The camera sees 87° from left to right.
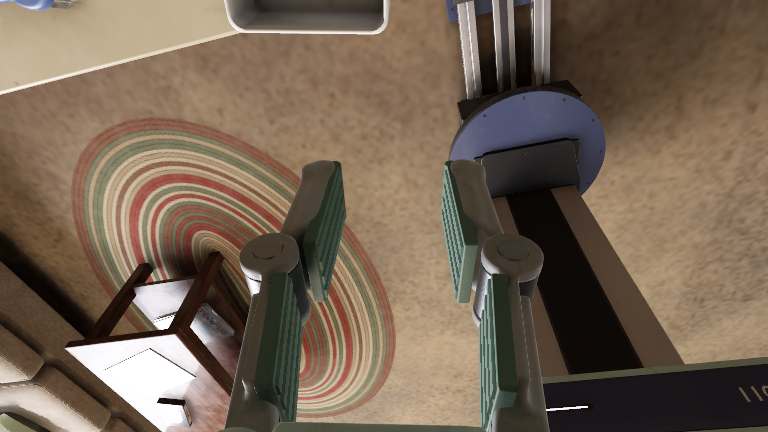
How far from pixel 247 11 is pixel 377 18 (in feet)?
0.320

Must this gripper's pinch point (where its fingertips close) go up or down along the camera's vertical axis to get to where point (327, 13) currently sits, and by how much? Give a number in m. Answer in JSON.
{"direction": "up", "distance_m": 0.159}

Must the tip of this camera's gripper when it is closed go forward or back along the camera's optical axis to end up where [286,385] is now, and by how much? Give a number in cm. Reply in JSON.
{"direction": "back", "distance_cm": 5.2}

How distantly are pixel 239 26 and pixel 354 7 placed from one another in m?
0.093

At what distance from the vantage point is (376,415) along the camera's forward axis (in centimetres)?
256.4

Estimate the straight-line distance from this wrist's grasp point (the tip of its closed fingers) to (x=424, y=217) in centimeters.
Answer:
146.6

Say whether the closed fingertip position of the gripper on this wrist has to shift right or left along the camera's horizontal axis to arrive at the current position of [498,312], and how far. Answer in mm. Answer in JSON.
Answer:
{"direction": "right", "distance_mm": 22}

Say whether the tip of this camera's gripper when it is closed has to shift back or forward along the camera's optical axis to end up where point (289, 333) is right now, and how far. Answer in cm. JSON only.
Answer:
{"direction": "back", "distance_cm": 4.3}

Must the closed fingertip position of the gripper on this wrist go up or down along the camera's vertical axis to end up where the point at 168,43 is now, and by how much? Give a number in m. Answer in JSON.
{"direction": "up", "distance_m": 0.147}

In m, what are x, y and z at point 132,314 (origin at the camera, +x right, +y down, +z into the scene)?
(-1.259, 0.493, 2.028)

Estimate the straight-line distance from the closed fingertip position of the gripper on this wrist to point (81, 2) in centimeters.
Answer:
35.9

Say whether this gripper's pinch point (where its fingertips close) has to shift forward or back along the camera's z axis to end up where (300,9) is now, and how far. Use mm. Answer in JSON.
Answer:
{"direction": "forward", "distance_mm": 186}

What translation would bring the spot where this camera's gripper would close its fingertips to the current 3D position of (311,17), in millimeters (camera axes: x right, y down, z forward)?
(-58, -150, 172)

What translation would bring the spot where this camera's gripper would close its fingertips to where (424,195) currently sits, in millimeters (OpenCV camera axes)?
(150, -76, 1394)

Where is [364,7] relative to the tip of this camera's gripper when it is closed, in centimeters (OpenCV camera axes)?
(-1.8, -16.4, 18.5)

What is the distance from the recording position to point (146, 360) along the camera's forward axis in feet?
4.777

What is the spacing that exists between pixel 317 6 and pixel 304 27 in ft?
0.171

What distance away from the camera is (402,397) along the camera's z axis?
242.1cm

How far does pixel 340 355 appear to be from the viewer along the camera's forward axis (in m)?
2.179

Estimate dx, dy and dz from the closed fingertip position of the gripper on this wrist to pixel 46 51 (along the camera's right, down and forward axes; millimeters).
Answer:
(-298, -143, 218)
